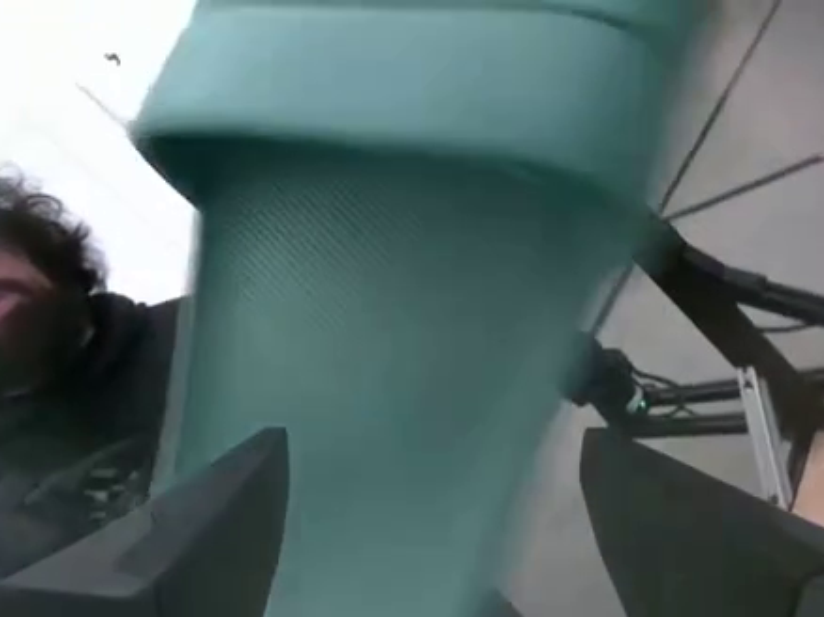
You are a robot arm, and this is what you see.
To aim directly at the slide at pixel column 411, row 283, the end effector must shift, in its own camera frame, up.
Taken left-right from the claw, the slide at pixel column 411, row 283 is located 0.2 in left.
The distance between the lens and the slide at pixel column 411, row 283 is 5.6 in.
